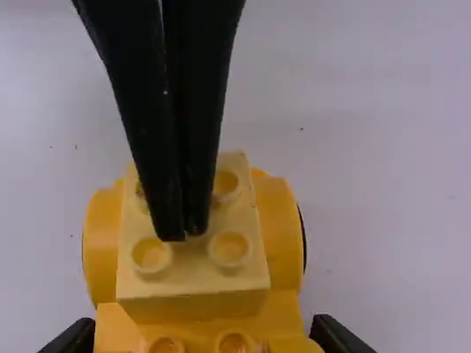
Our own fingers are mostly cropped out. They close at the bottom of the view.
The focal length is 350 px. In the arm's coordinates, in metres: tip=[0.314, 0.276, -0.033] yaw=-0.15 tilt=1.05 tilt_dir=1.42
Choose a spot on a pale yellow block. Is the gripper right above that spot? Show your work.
Pale yellow block: pixel (188, 283)
Going straight down, the gripper lands at: (208, 336)
Offset right in the picture: about -0.004 m
Offset up in the picture: about 0.004 m
Picture right, in the arm's axes = (cos(yaw), sin(yaw)) = (cos(-0.15), sin(-0.15)) = (0.989, -0.149)
Picture up, in the arm's axes = (-sin(yaw), cos(yaw)) = (0.149, 0.989)
Move = offset right * picture right + offset up * picture up = -0.004 * (0.989, -0.149) + 0.004 * (0.149, 0.989) = (-0.003, 0.005) m
Target = tip + move = (0.314, 0.276) + (-0.003, 0.005) = (0.311, 0.281) m
Length of the move = sqrt((-0.003)^2 + 0.005^2) = 0.006 m
Lined up (within 0.02 m)? 0.006 < 0.02, so yes
